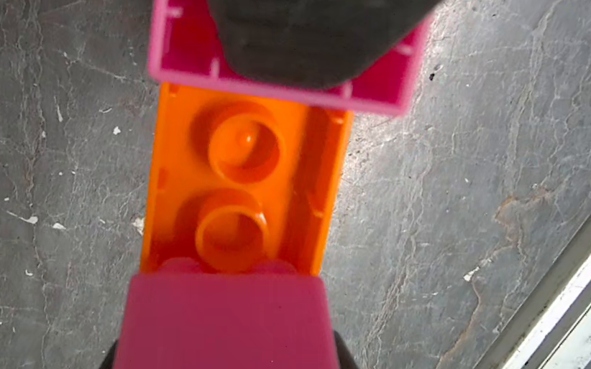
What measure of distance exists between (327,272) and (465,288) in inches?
2.75

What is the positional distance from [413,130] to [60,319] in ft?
0.63

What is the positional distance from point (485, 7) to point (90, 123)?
0.17m

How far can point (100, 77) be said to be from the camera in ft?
0.63

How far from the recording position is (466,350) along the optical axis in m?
0.28

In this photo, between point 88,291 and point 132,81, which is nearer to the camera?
point 132,81

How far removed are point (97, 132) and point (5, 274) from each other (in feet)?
0.28

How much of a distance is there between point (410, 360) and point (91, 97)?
20.5 cm

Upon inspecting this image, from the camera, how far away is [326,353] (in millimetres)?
74

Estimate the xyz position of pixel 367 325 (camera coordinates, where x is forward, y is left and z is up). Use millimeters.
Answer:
(268, -33, -64)

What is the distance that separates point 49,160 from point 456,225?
19.2cm

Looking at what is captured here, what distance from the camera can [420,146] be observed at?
22.9 cm

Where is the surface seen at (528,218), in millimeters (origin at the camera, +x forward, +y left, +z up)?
(253, -107, -12)

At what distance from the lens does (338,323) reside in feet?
0.87

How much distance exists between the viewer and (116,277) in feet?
0.78

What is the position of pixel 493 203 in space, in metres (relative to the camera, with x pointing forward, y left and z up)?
(0.247, -0.090, -0.006)

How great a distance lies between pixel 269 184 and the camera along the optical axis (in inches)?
3.26

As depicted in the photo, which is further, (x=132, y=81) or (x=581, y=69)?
(x=581, y=69)

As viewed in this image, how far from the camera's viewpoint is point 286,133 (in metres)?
0.08

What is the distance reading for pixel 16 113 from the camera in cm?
19.5
